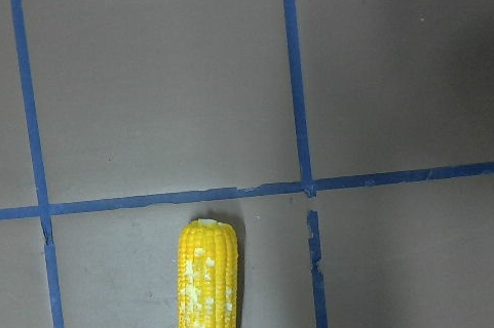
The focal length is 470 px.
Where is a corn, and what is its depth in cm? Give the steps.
Location: (209, 241)
Opposite edges: (178, 324), (235, 326)
Size in the image = √((235 − 178)² + (326 − 324)²) = 57 px
True size ≈ 4.6 cm
Distance from the camera = focal length × true size ÷ size in the image = 470 × 4.6 ÷ 57 = 37.9 cm
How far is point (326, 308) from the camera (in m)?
0.42
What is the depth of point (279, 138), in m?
0.42
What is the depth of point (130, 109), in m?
0.42
